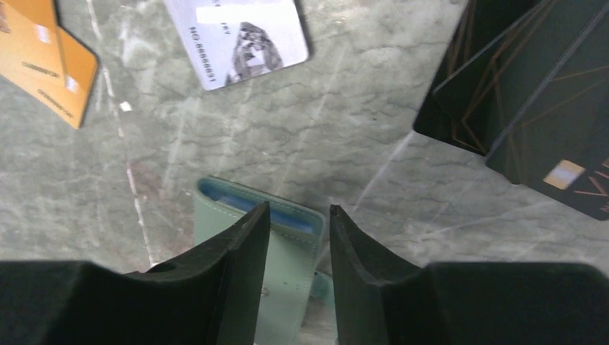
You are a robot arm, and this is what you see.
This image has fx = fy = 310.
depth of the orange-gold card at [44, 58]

17.5cm

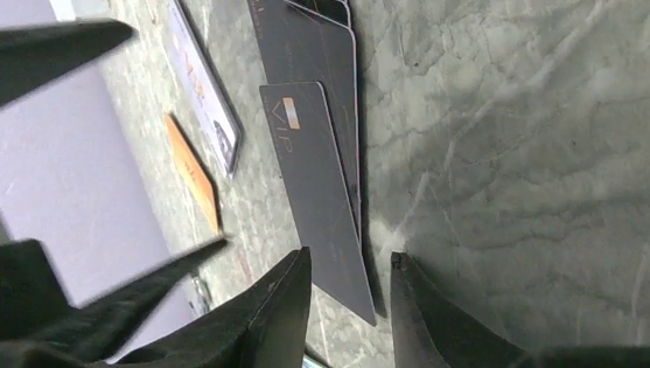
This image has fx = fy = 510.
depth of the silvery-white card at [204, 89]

26.8cm

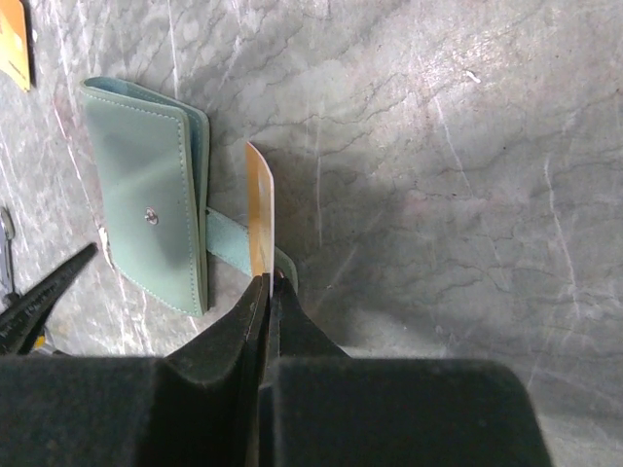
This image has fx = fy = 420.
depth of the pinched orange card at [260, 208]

15.9cm

